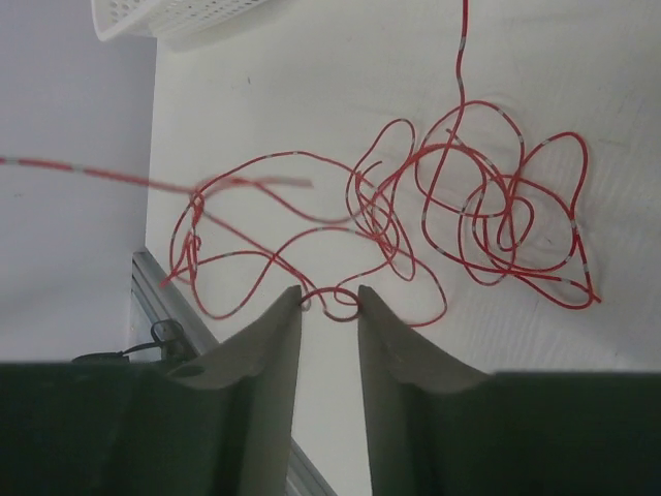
pixel (213, 210) camera range: 17.1 inches
direct distance pixel (482, 125)–pixel (90, 351): 30.8 inches
pixel (498, 282) / pixel (296, 311) distance: 4.5 inches
distance camera to pixel (232, 41): 15.1 inches
depth order pixel (90, 351) vs pixel (227, 372) - farther: pixel (90, 351)
range to pixel (498, 282): 7.4 inches
pixel (296, 311) z distance from camera: 4.7 inches
distance between pixel (213, 210) and pixel (232, 41): 6.6 inches
